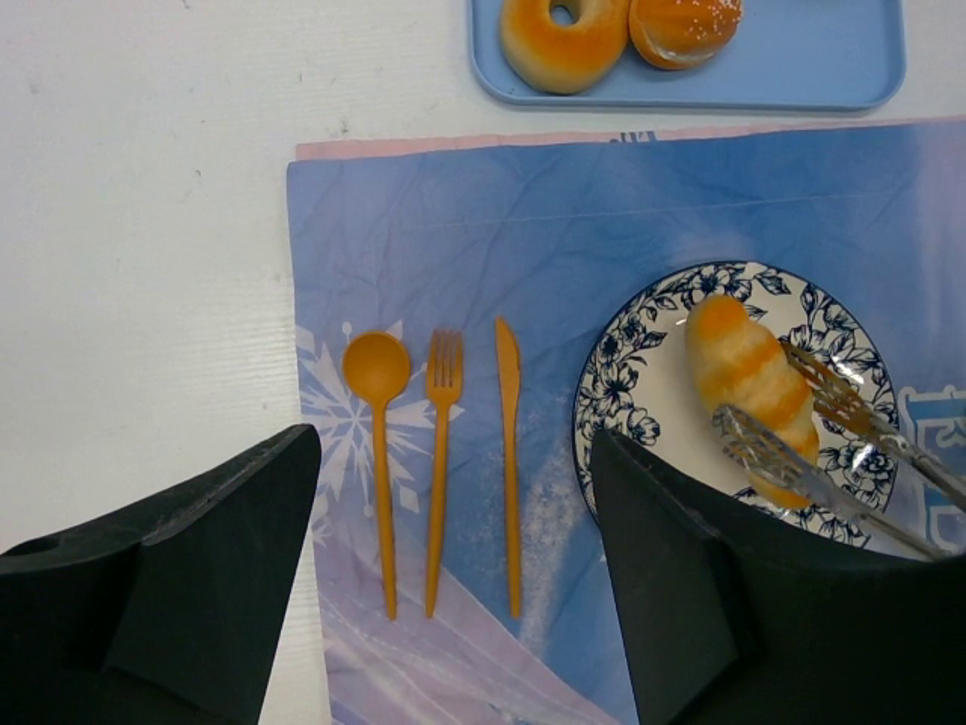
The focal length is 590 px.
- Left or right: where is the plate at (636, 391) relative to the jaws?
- right
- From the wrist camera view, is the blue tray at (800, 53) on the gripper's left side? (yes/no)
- no
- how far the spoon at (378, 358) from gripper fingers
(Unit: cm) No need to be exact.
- 22cm
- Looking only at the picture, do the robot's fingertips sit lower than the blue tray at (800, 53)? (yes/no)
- yes
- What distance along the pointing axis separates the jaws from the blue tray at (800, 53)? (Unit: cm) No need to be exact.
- 35cm
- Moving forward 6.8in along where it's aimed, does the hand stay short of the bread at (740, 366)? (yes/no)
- no
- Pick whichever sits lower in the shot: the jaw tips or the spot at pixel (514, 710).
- the spot at pixel (514, 710)
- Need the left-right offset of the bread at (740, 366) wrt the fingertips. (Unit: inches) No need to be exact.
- 6in to the right
